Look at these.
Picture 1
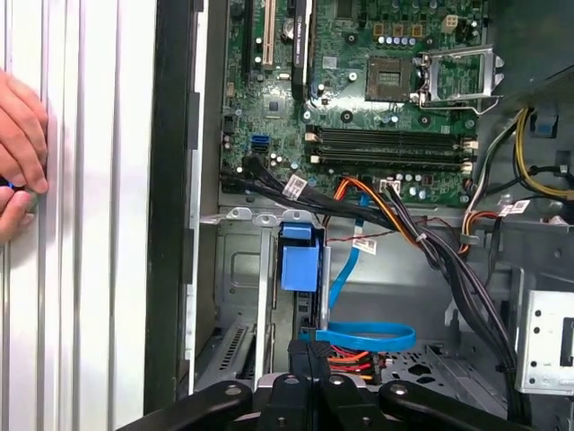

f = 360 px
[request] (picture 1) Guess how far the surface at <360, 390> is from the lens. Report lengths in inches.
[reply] Roughly 4.3in.
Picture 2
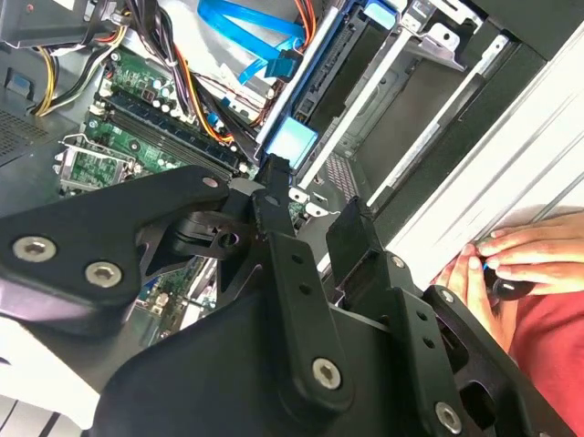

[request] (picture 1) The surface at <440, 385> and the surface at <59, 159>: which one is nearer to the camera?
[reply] Closer: the surface at <440, 385>
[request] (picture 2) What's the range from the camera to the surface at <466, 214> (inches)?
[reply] Around 16.6in.
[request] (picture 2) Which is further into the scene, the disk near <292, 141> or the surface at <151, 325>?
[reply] Looks like the surface at <151, 325>.
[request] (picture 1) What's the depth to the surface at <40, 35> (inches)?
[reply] The camera is 14.6in from the surface at <40, 35>.
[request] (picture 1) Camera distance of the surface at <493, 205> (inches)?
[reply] About 13.8in from the camera.
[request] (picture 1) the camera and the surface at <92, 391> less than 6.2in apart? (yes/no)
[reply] No
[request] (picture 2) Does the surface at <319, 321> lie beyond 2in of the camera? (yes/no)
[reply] Yes
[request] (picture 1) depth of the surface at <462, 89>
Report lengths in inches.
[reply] About 13.3in.
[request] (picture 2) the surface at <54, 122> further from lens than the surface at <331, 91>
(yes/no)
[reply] Yes
